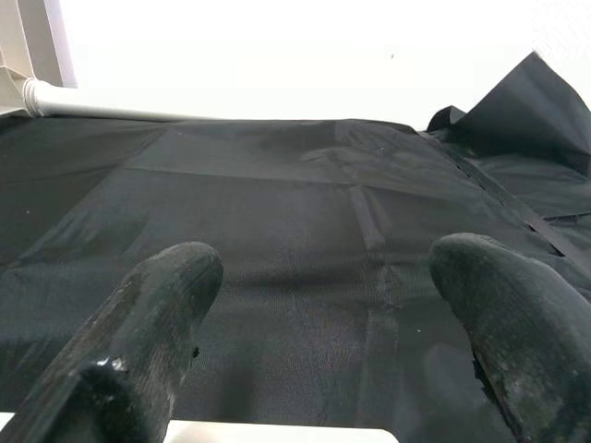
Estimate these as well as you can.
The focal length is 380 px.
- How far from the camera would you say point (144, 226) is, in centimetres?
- That's 24.0 centimetres.
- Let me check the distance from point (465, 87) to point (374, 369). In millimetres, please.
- Approximately 505 millimetres.
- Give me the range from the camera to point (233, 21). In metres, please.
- The depth is 0.525 metres.
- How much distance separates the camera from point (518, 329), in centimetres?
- Roughly 6.7 centimetres.
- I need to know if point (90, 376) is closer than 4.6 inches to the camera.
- Yes
